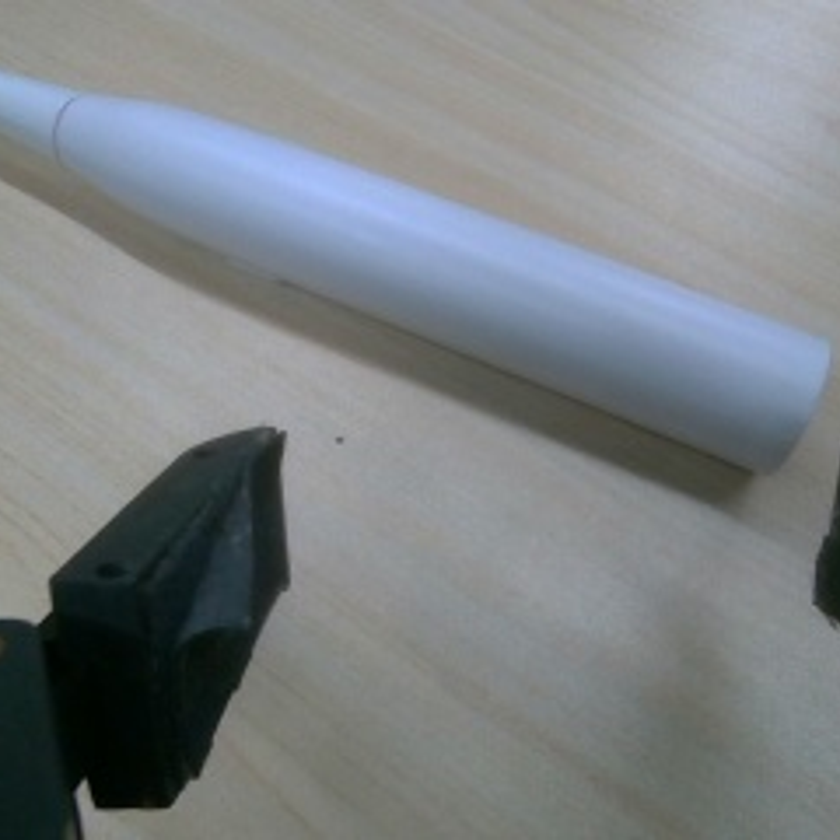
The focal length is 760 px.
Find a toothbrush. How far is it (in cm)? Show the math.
Pixel: (425, 267)
Edge pixels: (267, 274), (313, 153)
Span in the image = √((313 − 267)² + (274 − 153)²) = 129 px
True span ≈ 2.5 cm
Distance from the camera = focal length × true span / span in the image = 760 × 2.5 / 129 = 14.7 cm
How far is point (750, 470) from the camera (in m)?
0.149
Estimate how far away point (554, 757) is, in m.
0.123
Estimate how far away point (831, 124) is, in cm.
19.4
